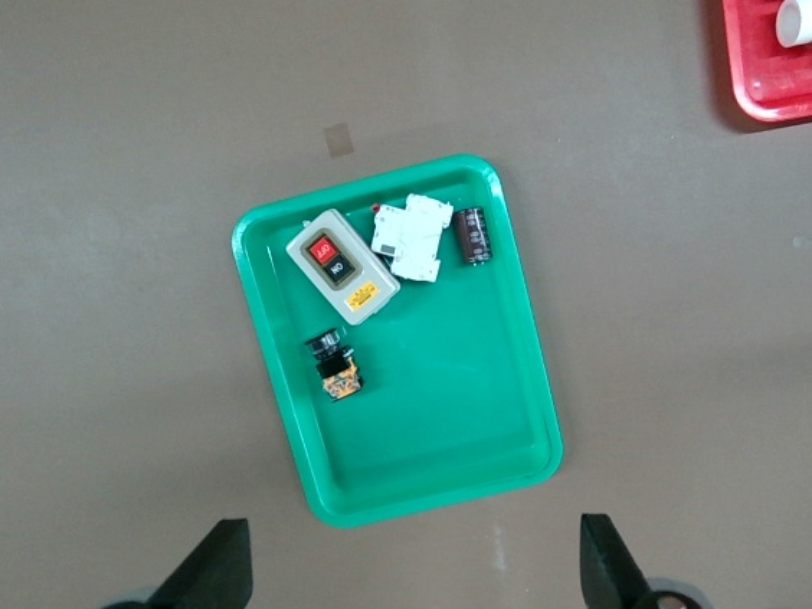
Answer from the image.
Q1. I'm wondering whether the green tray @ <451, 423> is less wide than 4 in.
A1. No.

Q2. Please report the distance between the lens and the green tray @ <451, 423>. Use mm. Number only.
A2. 579

